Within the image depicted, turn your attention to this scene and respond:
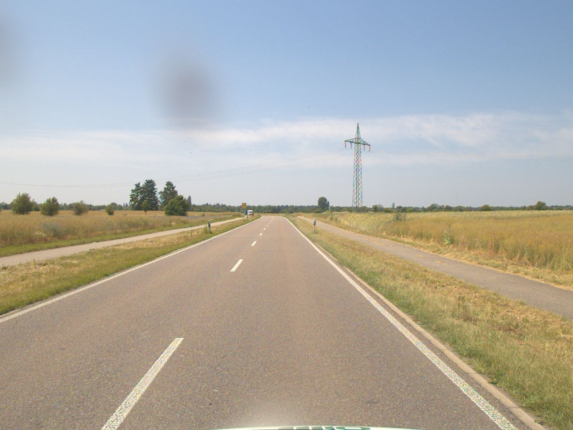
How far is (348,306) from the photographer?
9.52 metres

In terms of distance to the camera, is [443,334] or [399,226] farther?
[399,226]

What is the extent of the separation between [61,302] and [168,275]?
419 cm

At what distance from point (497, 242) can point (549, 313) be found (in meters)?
14.9

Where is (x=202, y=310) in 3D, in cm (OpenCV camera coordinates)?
(-132, 142, 911)

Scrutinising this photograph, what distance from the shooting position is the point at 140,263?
1756cm

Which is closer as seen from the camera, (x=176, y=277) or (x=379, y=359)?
(x=379, y=359)

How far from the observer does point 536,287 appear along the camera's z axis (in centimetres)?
1448

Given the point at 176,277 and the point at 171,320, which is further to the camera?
the point at 176,277

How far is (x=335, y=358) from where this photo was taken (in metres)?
6.07

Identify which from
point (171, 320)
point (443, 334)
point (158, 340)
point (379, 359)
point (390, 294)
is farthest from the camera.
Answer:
point (390, 294)

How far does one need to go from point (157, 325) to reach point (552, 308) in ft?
25.0

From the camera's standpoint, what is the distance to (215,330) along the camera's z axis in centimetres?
748

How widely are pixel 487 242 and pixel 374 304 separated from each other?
17.3 metres

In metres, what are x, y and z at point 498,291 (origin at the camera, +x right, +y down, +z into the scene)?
(4.75, 1.64, 12.91)

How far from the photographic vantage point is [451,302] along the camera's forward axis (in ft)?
31.1

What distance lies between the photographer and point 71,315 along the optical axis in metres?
8.55

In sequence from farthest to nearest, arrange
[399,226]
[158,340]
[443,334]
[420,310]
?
[399,226] → [420,310] → [443,334] → [158,340]

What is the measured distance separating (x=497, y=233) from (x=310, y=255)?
9210 mm

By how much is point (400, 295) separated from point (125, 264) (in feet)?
29.2

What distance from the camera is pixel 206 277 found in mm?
13625

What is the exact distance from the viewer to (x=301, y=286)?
471 inches

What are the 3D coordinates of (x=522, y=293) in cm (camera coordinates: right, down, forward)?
(548, 174, 1337)
